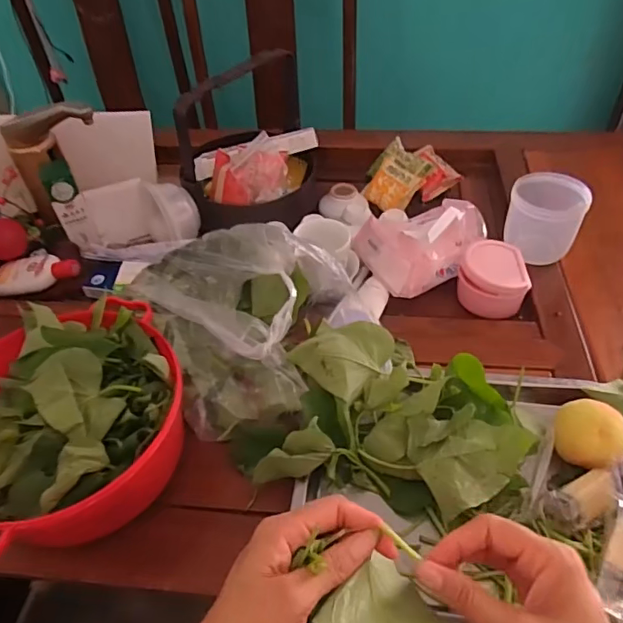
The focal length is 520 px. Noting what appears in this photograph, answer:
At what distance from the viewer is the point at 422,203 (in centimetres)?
85.0

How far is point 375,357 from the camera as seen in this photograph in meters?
0.53

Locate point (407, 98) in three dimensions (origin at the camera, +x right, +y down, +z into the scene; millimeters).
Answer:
(287, -640, 1568)

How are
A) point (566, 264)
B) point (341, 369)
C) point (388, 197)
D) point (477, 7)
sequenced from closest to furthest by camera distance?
point (341, 369), point (566, 264), point (388, 197), point (477, 7)

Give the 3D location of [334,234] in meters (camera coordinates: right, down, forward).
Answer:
(0.028, -0.096, 0.655)

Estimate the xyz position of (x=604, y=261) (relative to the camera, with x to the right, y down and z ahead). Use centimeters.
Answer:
(38.7, -6.5, 69.0)

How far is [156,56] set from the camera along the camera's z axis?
148.1 centimetres

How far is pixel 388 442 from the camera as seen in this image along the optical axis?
479mm

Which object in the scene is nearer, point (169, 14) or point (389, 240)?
point (389, 240)

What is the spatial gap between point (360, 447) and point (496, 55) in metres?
1.35

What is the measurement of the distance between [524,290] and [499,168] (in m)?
0.32

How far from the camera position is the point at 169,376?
46.5cm

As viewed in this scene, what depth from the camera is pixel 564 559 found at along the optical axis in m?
0.29

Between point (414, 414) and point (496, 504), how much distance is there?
104mm

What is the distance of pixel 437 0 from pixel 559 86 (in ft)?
1.32

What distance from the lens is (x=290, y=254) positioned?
2.113ft

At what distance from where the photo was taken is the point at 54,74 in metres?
1.52

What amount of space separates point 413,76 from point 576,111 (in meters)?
0.46

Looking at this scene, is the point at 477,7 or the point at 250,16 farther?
the point at 477,7

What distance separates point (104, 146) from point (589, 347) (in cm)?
75.4

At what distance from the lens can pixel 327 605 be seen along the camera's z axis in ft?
0.96

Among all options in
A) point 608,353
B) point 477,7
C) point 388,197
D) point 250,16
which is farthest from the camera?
point 477,7

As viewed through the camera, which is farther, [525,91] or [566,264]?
[525,91]
